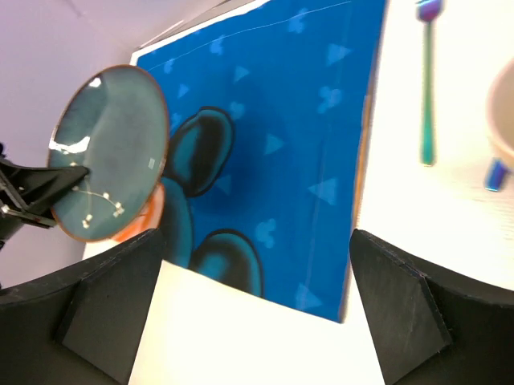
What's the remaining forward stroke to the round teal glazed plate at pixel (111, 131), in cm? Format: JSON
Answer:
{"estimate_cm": 23.3}
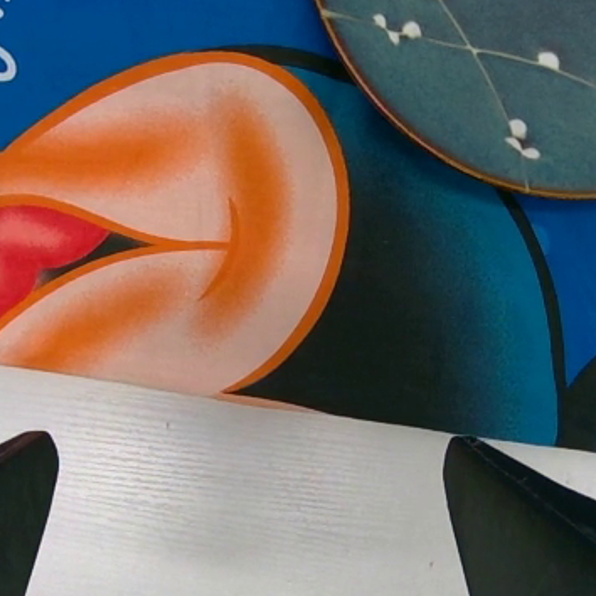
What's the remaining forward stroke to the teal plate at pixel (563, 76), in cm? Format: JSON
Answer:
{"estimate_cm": 17.2}
